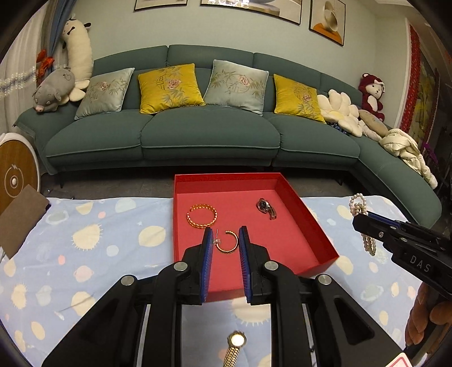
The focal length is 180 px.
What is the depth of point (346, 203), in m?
0.411
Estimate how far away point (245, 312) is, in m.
0.193
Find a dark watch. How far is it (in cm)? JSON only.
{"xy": [266, 208], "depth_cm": 35.1}
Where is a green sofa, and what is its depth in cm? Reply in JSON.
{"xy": [209, 135], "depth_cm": 79.4}
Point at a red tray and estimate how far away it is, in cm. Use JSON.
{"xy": [308, 226], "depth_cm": 30.2}
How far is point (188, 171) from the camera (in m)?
1.154
